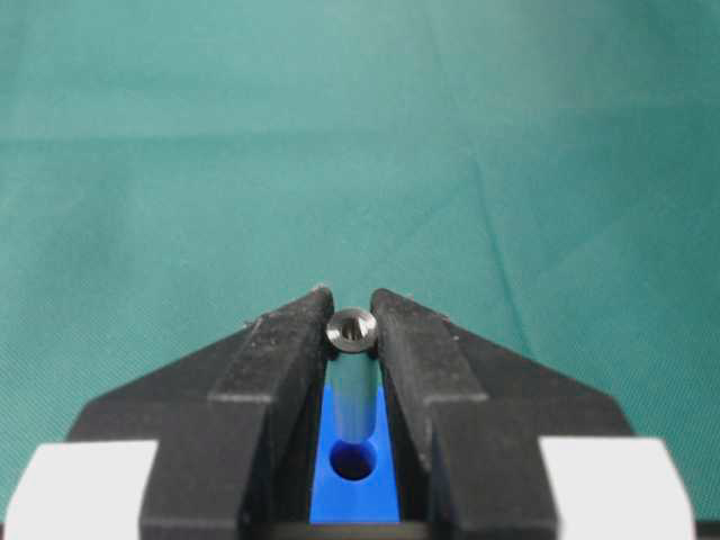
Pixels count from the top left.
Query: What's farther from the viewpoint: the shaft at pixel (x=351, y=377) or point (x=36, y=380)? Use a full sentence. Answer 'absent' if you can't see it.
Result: Of the pair the shaft at pixel (x=351, y=377) and point (x=36, y=380), the one farther out is point (x=36, y=380).
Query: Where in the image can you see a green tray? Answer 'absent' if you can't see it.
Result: absent
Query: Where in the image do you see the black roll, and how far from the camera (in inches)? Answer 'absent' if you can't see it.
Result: absent
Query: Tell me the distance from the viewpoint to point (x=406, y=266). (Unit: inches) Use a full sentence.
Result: Point (x=406, y=266) sits 11.9 inches from the camera.
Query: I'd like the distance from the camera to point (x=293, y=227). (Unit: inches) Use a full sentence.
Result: The range from the camera to point (x=293, y=227) is 12.2 inches.
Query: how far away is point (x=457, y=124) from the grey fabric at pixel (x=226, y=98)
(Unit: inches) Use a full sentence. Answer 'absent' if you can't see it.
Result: absent
